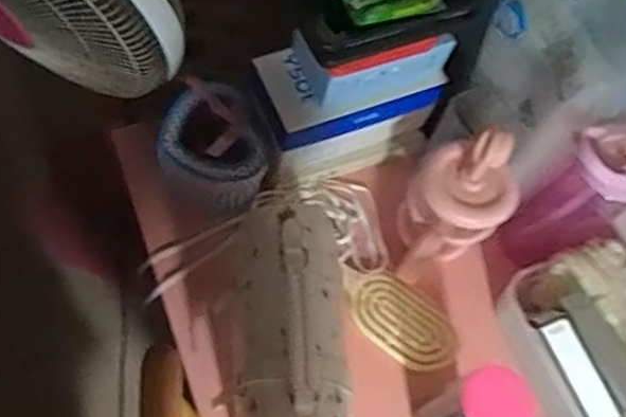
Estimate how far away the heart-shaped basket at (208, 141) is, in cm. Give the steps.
Endpoints: (161, 119), (268, 179)
Actual size ≈ 13.9 cm
Apparent size = √((268 − 161)² + (179 − 119)²) = 123 px
Focal length ≈ 680 px
Distance = focal length × actual size / apparent size = 680 × 13.9 / 123 = 76.8 cm
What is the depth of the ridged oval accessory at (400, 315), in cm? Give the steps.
Endpoints: (344, 274), (453, 361)
Actual size ≈ 14.6 cm
Apparent size = √((453 − 344)² + (361 − 274)²) = 139 px
Distance = focal length × actual size / apparent size = 680 × 14.6 / 139 = 71.4 cm
